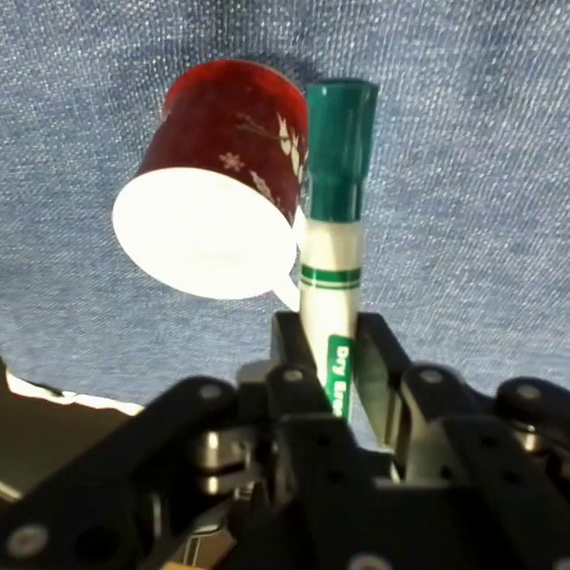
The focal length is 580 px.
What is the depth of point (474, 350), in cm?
45.8
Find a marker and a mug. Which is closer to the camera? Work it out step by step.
Marker: pixel (340, 97), depth ≈ 14.5 cm
Mug: pixel (207, 220), depth ≈ 27.8 cm
Depths: 14.5 < 27.8
Closer to the camera: marker
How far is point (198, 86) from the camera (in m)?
0.30
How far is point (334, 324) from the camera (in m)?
0.16
